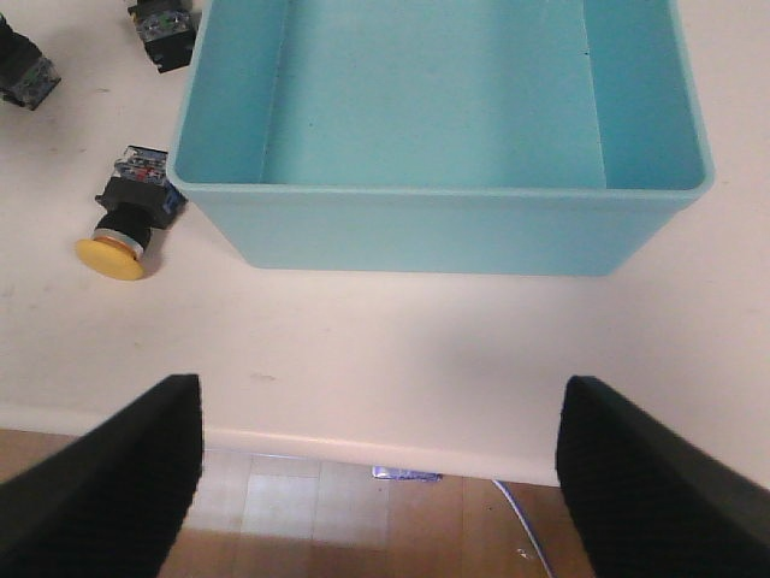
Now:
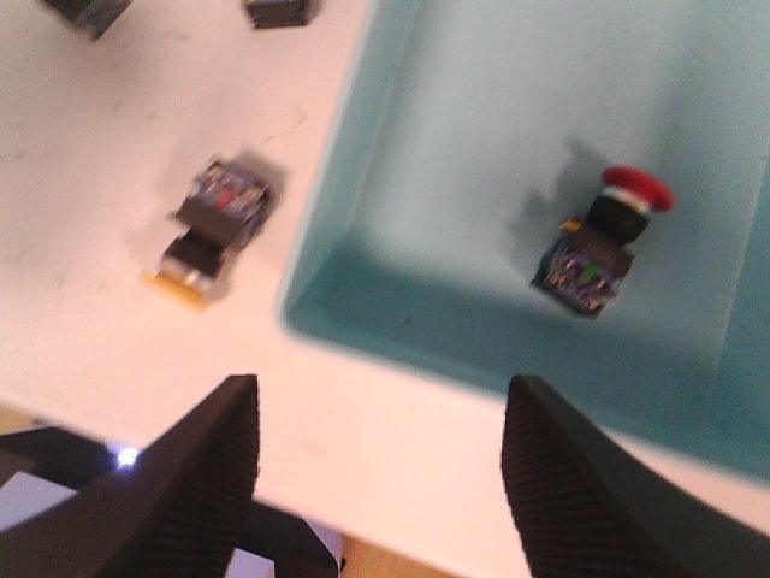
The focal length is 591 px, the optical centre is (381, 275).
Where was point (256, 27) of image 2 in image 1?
[161, 70]
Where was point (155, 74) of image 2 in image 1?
[83, 120]
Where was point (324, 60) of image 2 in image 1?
hidden
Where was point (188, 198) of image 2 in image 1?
[111, 179]
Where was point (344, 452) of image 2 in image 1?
[294, 376]
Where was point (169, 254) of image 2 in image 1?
[101, 226]
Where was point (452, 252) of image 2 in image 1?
[356, 184]
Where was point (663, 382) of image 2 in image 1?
hidden
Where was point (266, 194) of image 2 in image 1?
hidden
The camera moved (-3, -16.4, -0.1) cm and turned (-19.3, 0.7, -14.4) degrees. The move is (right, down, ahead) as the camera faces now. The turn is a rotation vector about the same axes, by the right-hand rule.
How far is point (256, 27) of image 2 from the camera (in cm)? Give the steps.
In image 1: (161, 70)
Lens distortion: small
With the camera's turn undone = (161, 70) rotated by (19.3, -0.7, 14.4) degrees = (202, -261)
Disparity in y = -261 - 27 = -288 px
Pixels from centre = -261 - 275 = -536 px
Depth = (focal length * move down - pixels from centre * move ahead) / disparity = (591 * (-16.4) - (-536) * (-0.1)) / (-288) = (-9692.4 - 53.6) / (-288) = -9746 / (-288) = 33.8 cm
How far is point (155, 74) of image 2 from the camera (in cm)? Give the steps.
In image 1: (83, 120)
Lens distortion: small
With the camera's turn undone = (83, 120) rotated by (19.3, -0.7, 14.4) degrees = (101, -215)
Disparity in y = -215 - 74 = -289 px
Pixels from centre = -215 - 275 = -490 px
Depth = (focal length * move down - pixels from centre * move ahead) / disparity = (591 * (-16.4) - (-490) * (-0.1)) / (-289) = (-9692.4 - 49) / (-289) = -9741.4 / (-289) = 33.7 cm
